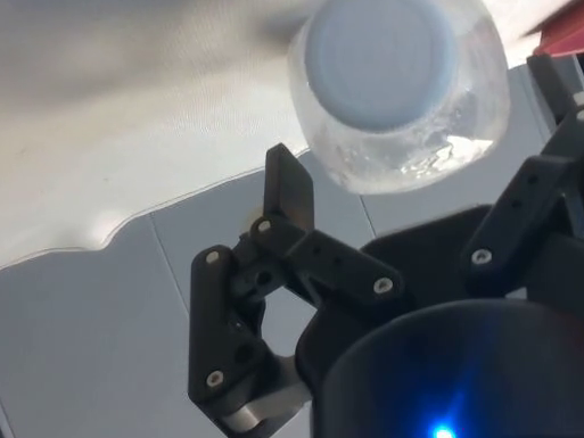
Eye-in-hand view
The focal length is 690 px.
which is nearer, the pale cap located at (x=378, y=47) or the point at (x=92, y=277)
The pale cap located at (x=378, y=47)

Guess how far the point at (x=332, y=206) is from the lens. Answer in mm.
About 1261 mm

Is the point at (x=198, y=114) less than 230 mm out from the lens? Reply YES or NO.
NO

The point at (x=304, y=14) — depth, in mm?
About 214 mm

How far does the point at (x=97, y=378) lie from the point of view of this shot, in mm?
About 1224 mm

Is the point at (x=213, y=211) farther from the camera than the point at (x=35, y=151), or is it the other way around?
The point at (x=213, y=211)

